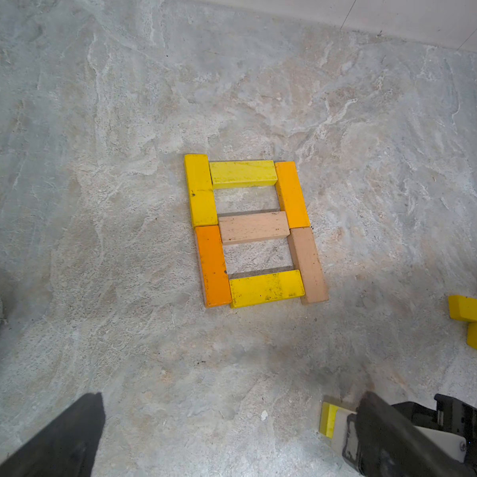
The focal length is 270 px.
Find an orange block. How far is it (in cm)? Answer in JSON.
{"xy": [215, 282], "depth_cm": 29.3}
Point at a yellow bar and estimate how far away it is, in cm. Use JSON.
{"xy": [262, 289], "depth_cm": 30.2}
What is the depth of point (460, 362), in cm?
34.7
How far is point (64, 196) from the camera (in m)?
0.295
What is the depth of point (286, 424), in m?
0.278
